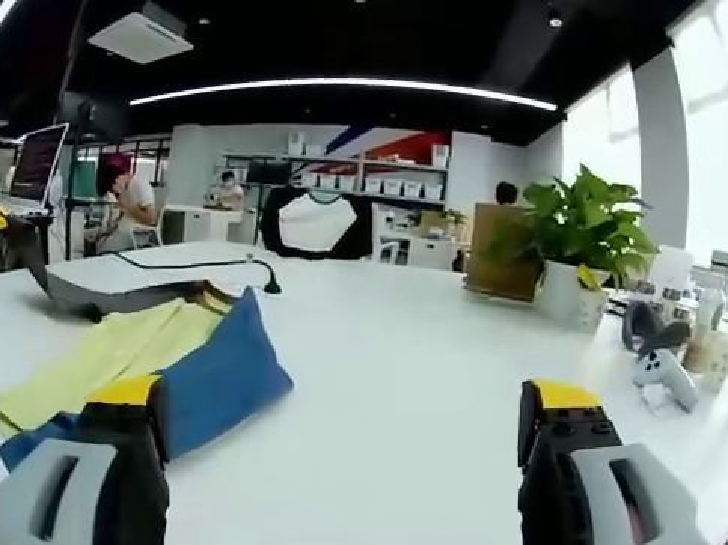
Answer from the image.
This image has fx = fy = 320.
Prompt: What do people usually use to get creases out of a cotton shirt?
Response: A hot iron

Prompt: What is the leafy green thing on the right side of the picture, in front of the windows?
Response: It is a plant in a white pot.

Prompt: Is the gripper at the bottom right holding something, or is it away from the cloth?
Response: It is away from the cloth, over the bare white table.

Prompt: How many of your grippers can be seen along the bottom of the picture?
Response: Two grippers can be seen, one on each side.

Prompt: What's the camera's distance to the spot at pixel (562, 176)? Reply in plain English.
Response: 137.0 in, roughly.

